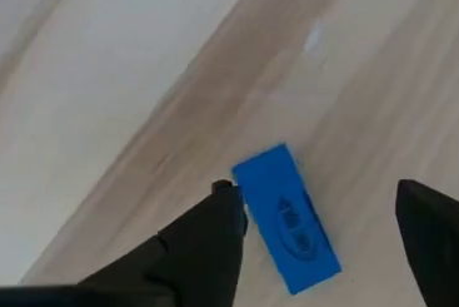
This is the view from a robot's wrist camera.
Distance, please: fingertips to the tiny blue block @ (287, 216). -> From the end effector fingertips to the tiny blue block @ (287, 216) it is 3.2 cm.
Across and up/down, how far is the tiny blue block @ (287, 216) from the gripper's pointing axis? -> The in-plane displacement from the gripper axis to the tiny blue block @ (287, 216) amounts to 0.8 cm to the left and 2.1 cm down.
